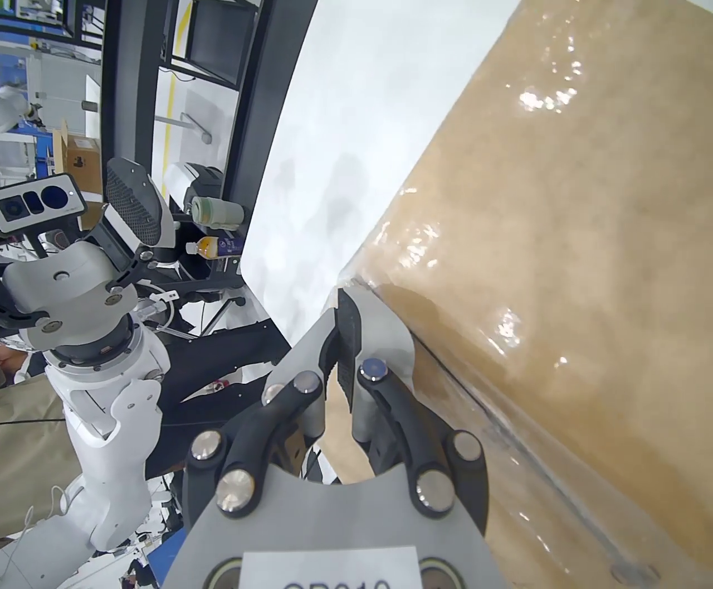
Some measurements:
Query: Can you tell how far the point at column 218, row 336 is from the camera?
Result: The z-distance from the camera to the point at column 218, row 336 is 82 centimeters.
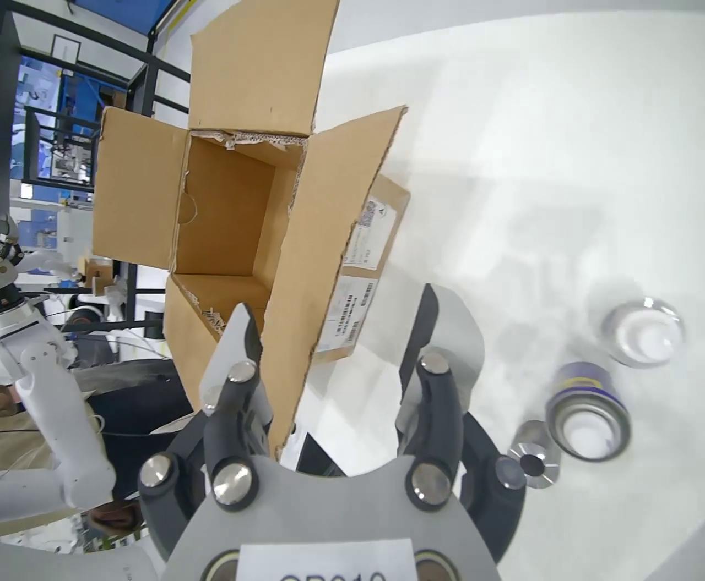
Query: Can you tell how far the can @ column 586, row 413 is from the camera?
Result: The z-distance from the camera to the can @ column 586, row 413 is 14 centimeters.
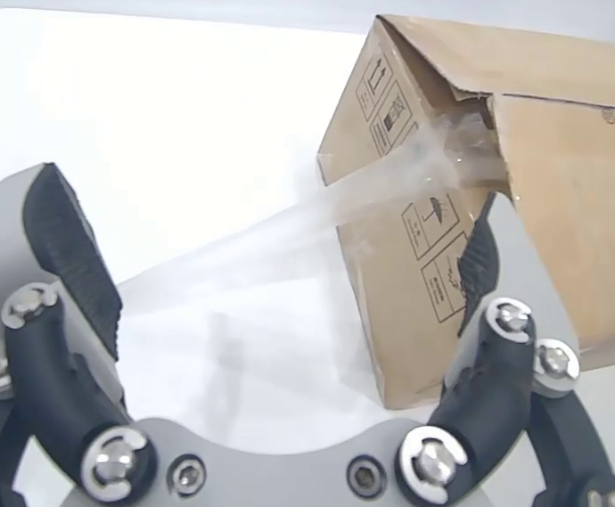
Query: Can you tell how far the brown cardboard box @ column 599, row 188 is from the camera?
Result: The z-distance from the camera to the brown cardboard box @ column 599, row 188 is 22 centimeters.
